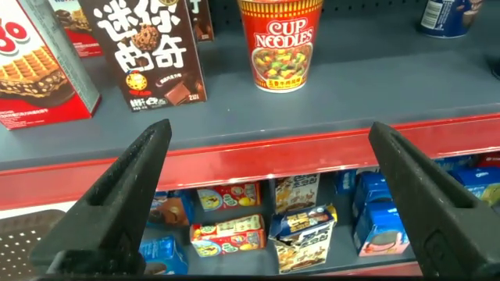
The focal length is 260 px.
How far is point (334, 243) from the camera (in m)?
0.518
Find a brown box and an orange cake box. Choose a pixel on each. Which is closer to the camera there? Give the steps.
Brown box: pixel (141, 28), depth ~ 20.6 cm
Orange cake box: pixel (235, 235), depth ~ 47.1 cm
Comparison: 20.6 < 47.1
Closer to the camera: brown box
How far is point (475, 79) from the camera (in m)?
0.265
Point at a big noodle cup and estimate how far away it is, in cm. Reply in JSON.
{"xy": [280, 20], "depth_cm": 21.0}
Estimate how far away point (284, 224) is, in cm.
40.7
